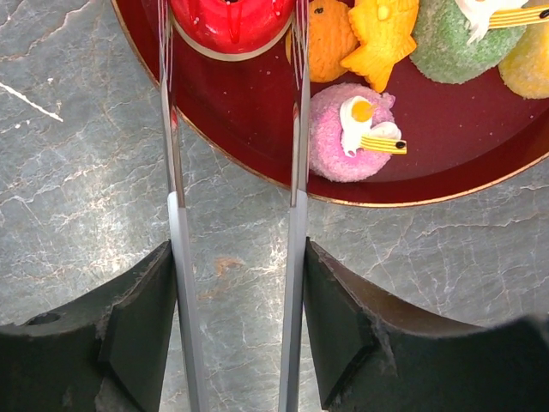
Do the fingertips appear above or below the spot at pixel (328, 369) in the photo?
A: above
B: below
A
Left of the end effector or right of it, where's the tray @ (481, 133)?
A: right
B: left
A
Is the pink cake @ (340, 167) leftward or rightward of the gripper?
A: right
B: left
A
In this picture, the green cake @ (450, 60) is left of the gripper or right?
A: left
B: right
B
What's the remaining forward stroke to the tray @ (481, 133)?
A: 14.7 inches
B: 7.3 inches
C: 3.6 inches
C
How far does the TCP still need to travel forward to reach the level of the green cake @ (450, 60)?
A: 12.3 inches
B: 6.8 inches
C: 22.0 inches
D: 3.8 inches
D
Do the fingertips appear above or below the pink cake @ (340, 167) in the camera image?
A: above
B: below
B
